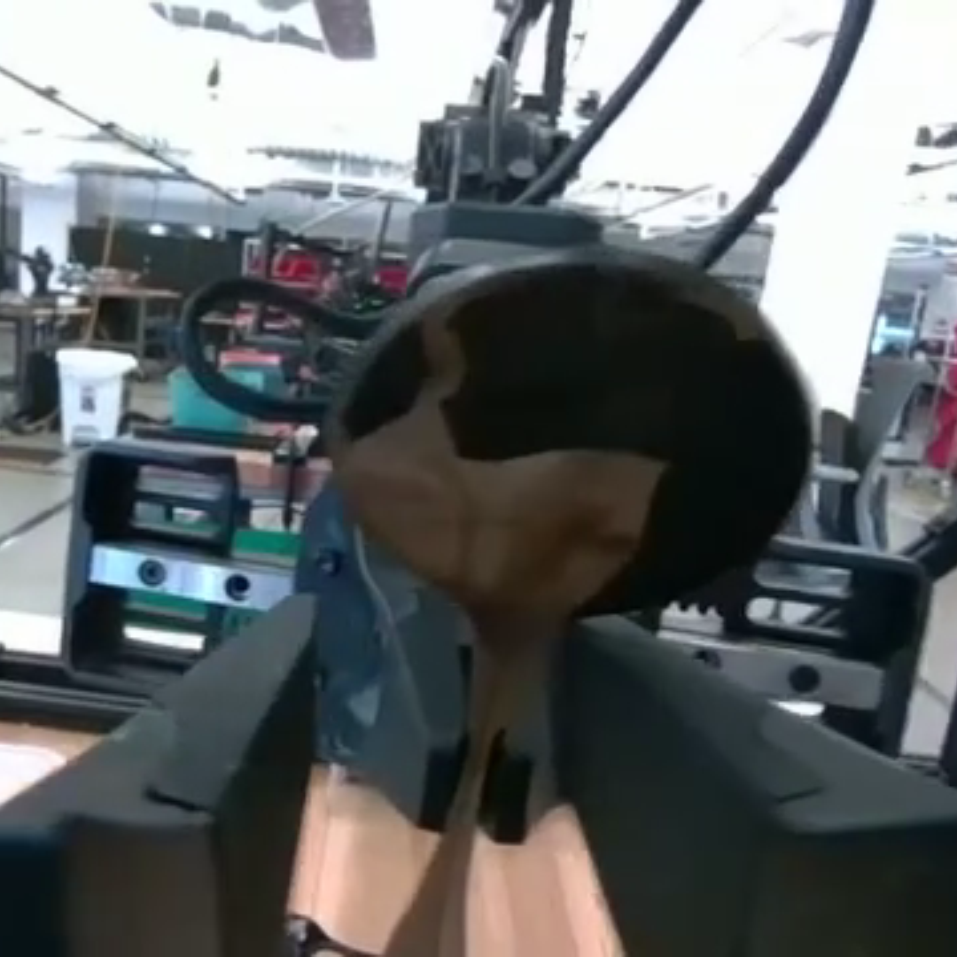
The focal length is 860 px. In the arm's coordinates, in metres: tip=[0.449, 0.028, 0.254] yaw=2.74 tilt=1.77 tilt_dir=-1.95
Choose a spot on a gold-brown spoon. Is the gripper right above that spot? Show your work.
Gold-brown spoon: at (583, 424)
Where the gripper would land: (423, 766)
Gap right in the picture ~ 0.011 m
Gap up in the picture ~ -0.016 m (measured in the arm's xy plane; from this camera angle, the point appears above the landing spot)
Picture right, in the arm's axes = (cos(yaw), sin(yaw)) = (cos(2.74), sin(2.74)) = (-0.920, 0.391)
Picture up, in the arm's axes = (-sin(yaw), cos(yaw)) = (-0.391, -0.920)
Move = gap right * picture right + gap up * picture up = 0.011 * (-0.920, 0.391) + (-0.016) * (-0.391, -0.920) = (-0.004, 0.019) m
Goal = tip + move = (0.449, 0.028) + (-0.004, 0.019) = (0.445, 0.047) m
Length of the move = sqrt((-0.004)**2 + 0.019**2) = 0.019 m
Lined up (within 0.02 m)? 0.019 < 0.02, so yes
